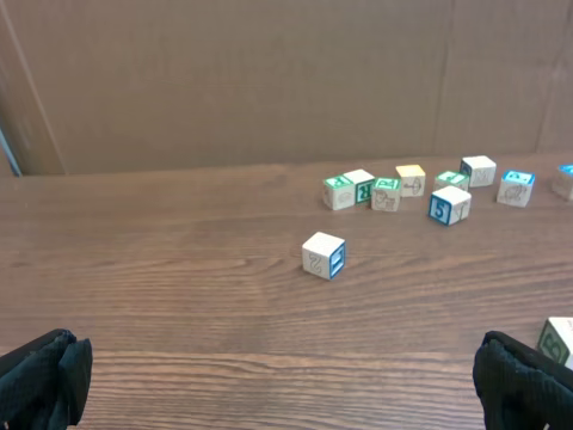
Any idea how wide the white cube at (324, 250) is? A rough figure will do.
4 centimetres

